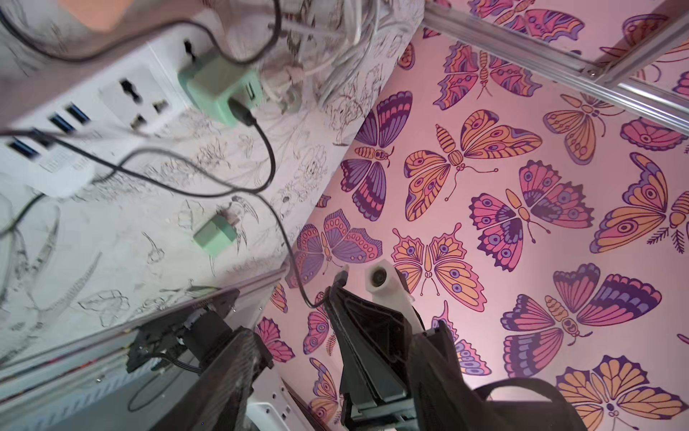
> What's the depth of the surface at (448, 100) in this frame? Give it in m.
0.602 m
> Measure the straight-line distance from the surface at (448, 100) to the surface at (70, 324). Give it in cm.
75.6 cm
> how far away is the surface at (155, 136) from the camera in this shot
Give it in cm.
21.9 cm
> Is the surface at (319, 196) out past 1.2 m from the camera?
no
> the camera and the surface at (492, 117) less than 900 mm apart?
yes
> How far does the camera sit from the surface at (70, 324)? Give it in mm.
247 mm
